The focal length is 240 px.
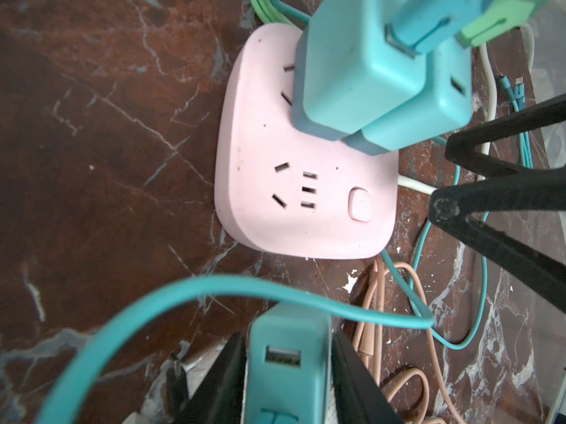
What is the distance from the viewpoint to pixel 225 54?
12.2 cm

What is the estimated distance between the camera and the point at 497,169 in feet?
0.448

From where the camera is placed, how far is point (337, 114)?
0.086 m

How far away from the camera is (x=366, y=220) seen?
122mm

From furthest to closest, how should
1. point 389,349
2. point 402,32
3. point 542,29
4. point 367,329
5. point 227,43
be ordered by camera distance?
point 542,29
point 389,349
point 367,329
point 227,43
point 402,32

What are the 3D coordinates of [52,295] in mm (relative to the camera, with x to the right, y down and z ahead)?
(-84, 29, 89)

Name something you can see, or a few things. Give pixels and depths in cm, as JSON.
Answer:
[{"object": "socket", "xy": [282, 220], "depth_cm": 9.9}]

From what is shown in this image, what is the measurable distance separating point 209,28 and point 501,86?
0.340 metres

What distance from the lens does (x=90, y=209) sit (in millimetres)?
95

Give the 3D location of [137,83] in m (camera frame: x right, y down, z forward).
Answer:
(-0.063, -0.052, 0.104)

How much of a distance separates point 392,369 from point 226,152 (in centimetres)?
17.9

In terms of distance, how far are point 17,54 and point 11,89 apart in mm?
12

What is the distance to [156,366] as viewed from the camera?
4.04 inches

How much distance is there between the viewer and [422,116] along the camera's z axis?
3.24 inches

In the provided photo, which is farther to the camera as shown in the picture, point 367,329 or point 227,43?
point 367,329

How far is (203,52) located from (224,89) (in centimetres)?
1.9

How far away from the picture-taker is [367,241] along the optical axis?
12.1 cm

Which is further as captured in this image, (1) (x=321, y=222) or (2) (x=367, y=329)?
(2) (x=367, y=329)
